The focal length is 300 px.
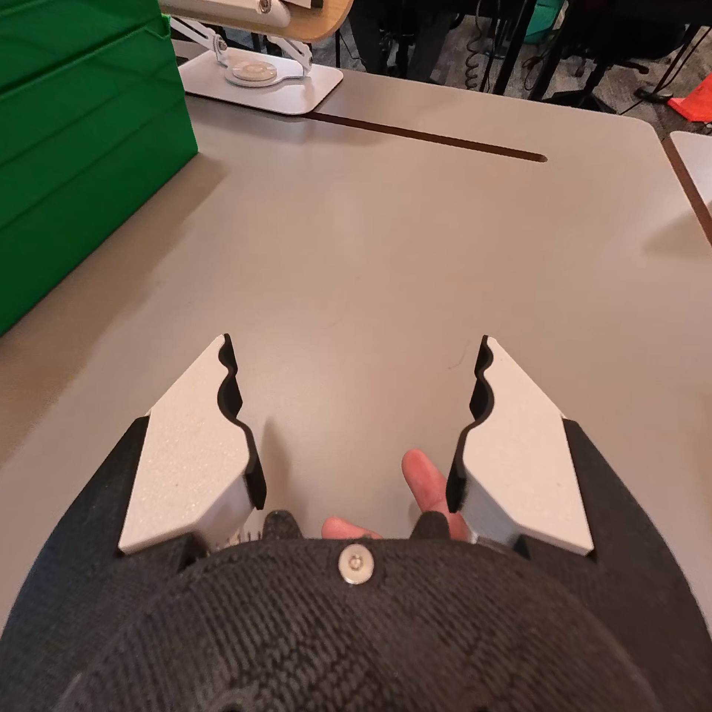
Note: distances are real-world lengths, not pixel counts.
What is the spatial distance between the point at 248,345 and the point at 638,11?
1.80 meters

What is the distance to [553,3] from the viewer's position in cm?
252.0

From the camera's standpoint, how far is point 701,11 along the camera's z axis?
3.315 ft

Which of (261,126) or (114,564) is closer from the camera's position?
(114,564)

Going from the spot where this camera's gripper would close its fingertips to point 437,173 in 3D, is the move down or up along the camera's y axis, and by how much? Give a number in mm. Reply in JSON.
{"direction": "up", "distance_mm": 192}

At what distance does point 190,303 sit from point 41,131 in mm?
133

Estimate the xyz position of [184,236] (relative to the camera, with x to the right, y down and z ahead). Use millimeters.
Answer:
(-153, -107, 267)

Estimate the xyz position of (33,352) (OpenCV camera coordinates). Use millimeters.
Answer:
(-219, -2, 203)

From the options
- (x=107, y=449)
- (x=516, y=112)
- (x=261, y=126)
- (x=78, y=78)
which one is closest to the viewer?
(x=107, y=449)

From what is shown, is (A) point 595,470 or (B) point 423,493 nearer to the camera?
(A) point 595,470

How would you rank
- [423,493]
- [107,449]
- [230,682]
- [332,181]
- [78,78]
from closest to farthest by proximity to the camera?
[230,682], [423,493], [107,449], [78,78], [332,181]

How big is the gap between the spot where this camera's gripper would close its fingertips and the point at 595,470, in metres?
0.11

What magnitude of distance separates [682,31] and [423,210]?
219.5 centimetres

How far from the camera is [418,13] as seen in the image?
135.2cm

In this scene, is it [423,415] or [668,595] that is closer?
[668,595]

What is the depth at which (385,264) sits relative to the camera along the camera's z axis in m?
0.26

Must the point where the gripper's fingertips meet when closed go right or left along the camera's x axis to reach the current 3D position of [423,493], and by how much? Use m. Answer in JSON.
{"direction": "right", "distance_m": 0.028}

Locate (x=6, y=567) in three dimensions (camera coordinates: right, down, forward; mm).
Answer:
(-170, 103, 145)

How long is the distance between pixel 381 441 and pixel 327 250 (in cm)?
17.5

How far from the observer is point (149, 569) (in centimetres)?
5.2

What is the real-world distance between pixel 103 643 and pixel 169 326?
8.32 inches

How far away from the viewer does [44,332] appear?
211 mm

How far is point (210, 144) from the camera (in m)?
0.35

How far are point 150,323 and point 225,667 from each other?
0.768ft

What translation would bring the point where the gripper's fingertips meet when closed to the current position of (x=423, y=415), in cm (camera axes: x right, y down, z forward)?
(4.4, 5.3, 4.2)

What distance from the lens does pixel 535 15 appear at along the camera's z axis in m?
2.58

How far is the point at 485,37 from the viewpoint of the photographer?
258.1 cm
